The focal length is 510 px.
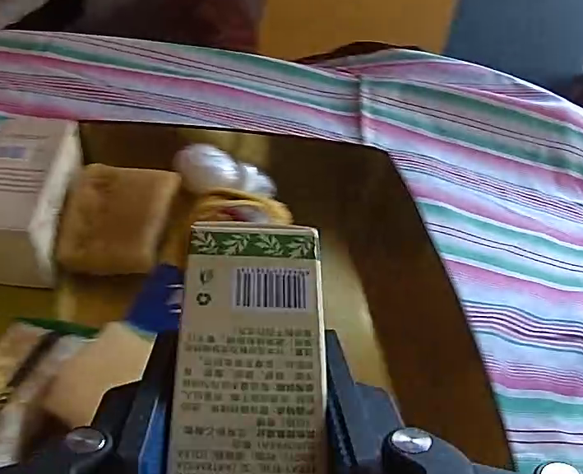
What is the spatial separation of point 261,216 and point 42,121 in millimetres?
152

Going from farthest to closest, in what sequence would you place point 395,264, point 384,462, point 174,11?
point 174,11 > point 395,264 > point 384,462

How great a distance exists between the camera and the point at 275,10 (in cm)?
90.8

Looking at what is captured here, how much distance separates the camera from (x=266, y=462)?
0.278ft

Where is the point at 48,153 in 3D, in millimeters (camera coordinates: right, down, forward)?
(-139, -47, 265)

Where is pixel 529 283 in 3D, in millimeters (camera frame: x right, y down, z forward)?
(190, 39, 372)

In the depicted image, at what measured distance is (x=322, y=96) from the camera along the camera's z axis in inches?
19.54

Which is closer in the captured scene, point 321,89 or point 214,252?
point 214,252

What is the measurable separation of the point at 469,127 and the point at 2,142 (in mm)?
440

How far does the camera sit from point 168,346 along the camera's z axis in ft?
0.336

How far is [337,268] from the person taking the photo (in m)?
0.332

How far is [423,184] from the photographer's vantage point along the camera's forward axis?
426mm

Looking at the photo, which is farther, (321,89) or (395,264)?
(321,89)

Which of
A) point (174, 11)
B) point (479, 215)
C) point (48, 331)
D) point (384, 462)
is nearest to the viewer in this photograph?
point (384, 462)

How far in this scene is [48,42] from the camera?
0.458 metres

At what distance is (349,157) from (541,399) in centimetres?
21.2

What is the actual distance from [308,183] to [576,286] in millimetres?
250

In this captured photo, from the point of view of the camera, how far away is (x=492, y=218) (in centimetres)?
42.1

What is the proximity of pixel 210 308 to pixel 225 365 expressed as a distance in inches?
0.51

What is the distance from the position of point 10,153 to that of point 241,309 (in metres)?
0.228

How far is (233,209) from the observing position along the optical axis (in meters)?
0.265

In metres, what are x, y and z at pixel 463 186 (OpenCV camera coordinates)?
(0.159, -0.045, 0.445)
